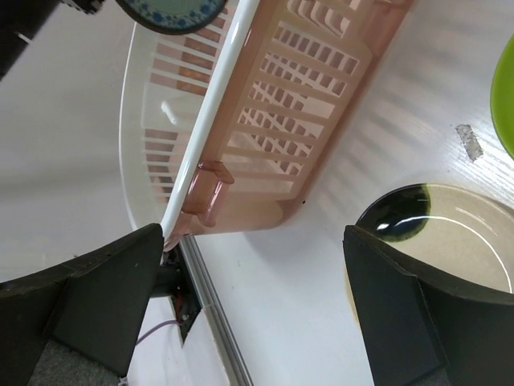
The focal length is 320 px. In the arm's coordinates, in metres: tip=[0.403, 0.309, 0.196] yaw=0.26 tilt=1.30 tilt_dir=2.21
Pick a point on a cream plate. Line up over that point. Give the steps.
Cream plate: at (450, 233)
Going straight down, the gripper lands at: (429, 245)
Gap right in the image ~ 0.017 m
Gap up in the image ~ 0.009 m
Image right, in the arm's axes = (cos(yaw), sin(yaw)) = (cos(0.26), sin(0.26)) = (0.966, 0.257)
Image up, in the arm's axes = (-sin(yaw), cos(yaw)) = (-0.257, 0.966)
Move = gap right * image right + gap up * image up = 0.017 * (0.966, 0.257) + 0.009 * (-0.257, 0.966) = (0.014, 0.013) m
New position = tip + move = (0.403, 0.309) + (0.014, 0.013) = (0.417, 0.322) m
Length of the move = sqrt(0.014**2 + 0.013**2) = 0.019 m
Already lined up (within 0.02 m)? 0.019 < 0.02, so yes
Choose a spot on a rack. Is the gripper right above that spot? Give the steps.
Rack: at (265, 121)
Going straight down, the gripper lands at: (429, 245)
Gap right in the image ~ -0.067 m
Gap up in the image ~ 0.099 m
Image right, in the arm's axes = (cos(yaw), sin(yaw)) = (cos(0.26), sin(0.26)) = (0.966, 0.257)
Image up, in the arm's axes = (-sin(yaw), cos(yaw)) = (-0.257, 0.966)
Move = gap right * image right + gap up * image up = -0.067 * (0.966, 0.257) + 0.099 * (-0.257, 0.966) = (-0.090, 0.078) m
New position = tip + move = (0.403, 0.309) + (-0.090, 0.078) = (0.313, 0.387) m
Length of the move = sqrt((-0.090)**2 + 0.078**2) = 0.119 m
Lined up (within 0.02 m)? 0.119 >= 0.02, so no
